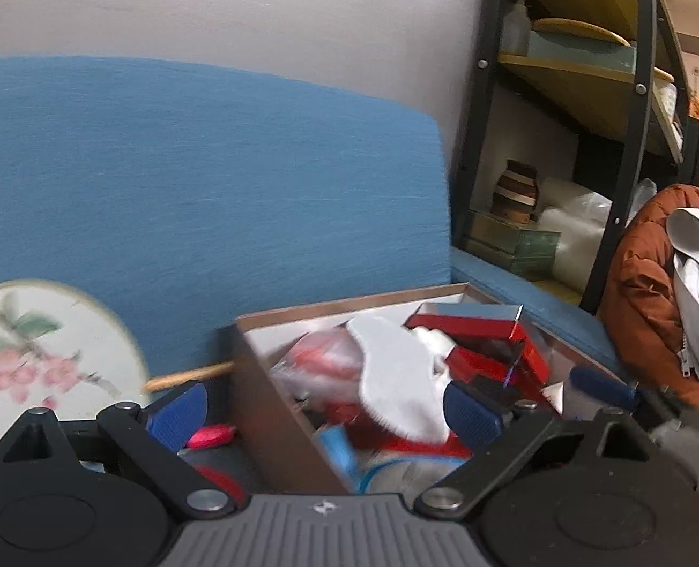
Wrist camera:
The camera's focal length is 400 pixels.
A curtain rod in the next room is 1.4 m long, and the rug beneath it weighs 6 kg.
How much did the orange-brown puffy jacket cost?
The photo can't tell me that.
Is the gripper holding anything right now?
No, its jaws are open and don't appear to be holding anything.
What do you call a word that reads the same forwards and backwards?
A palindrome
Say the depth of pixel [579, 218]. Give it in m. Return JSON.
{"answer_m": 0.709}
camera to the white insole at [396, 380] distance pls
Give it in m. Return JSON.
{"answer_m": 0.250}
What's the camera depth reading for pixel [462, 345], in m? Return JSON.
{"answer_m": 0.377}
Looking at this photo, what's the depth of the cardboard box at [265, 407], in m? Return JSON.
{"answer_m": 0.271}
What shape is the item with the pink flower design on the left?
It has a rounded, disc-like shape.
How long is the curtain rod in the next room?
1.4 m
